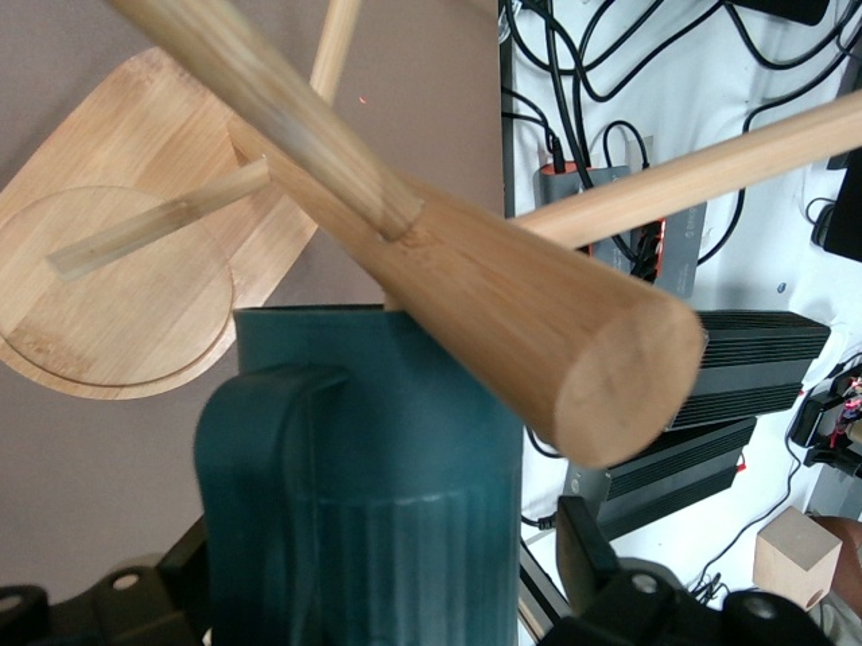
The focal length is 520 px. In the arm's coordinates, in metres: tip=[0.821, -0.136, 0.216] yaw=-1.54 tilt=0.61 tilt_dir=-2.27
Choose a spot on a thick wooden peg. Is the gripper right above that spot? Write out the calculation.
Thick wooden peg: at (538, 325)
Where the gripper would land: (265, 295)
Gap right in the picture ≈ -0.006 m, after correcting for the viewing angle (in raw pixels, the point is right of the landing spot)
Gap up in the picture ≈ 0.102 m, after correcting for the viewing angle (in raw pixels, the point is below the landing spot)
Picture right, in the arm's axes = (cos(yaw), sin(yaw)) = (cos(-1.54), sin(-1.54)) = (0.031, -1.000)
Picture up, in the arm's axes = (-sin(yaw), cos(yaw)) = (1.000, 0.031)
Move = gap right · picture right + gap up · picture up = -0.006 · (0.031, -1.000) + 0.102 · (1.000, 0.031) = (0.102, 0.009) m
Target = tip + move = (0.821, -0.136) + (0.102, 0.009) = (0.923, -0.127) m
Length of the move = √(0.102² + 0.009²) = 0.102 m
Lined up (within 0.02 m)? 0.102 ≥ 0.02, so no
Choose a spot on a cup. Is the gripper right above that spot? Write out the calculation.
Cup: at (364, 477)
Where the gripper would land: (265, 295)
Gap right in the picture ≈ -0.021 m, after correcting for the viewing angle (in raw pixels, the point is right of the landing spot)
Gap up in the picture ≈ 0.062 m, after correcting for the viewing angle (in raw pixels, the point is below the landing spot)
Picture right, in the arm's axes = (cos(yaw), sin(yaw)) = (cos(-1.54), sin(-1.54)) = (0.031, -1.000)
Picture up, in the arm's axes = (-sin(yaw), cos(yaw)) = (1.000, 0.031)
Move = gap right · picture right + gap up · picture up = -0.021 · (0.031, -1.000) + 0.062 · (1.000, 0.031) = (0.061, 0.023) m
Target = tip + move = (0.821, -0.136) + (0.061, 0.023) = (0.882, -0.113) m
Length of the move = √(0.061² + 0.023²) = 0.065 m
Lined up (within 0.02 m)? 0.065 ≥ 0.02, so no
